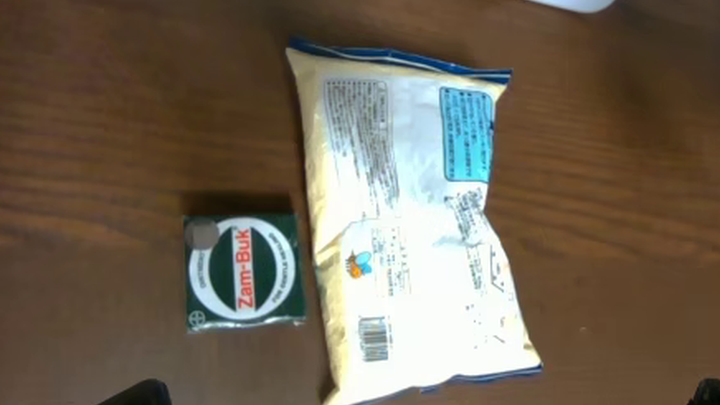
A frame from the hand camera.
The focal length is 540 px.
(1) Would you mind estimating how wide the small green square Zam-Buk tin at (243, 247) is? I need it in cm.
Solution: 6 centimeters
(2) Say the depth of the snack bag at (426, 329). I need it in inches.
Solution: 12 inches
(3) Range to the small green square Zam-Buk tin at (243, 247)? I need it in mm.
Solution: 295 millimeters
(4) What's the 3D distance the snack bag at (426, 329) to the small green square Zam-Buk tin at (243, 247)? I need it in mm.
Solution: 112 millimeters
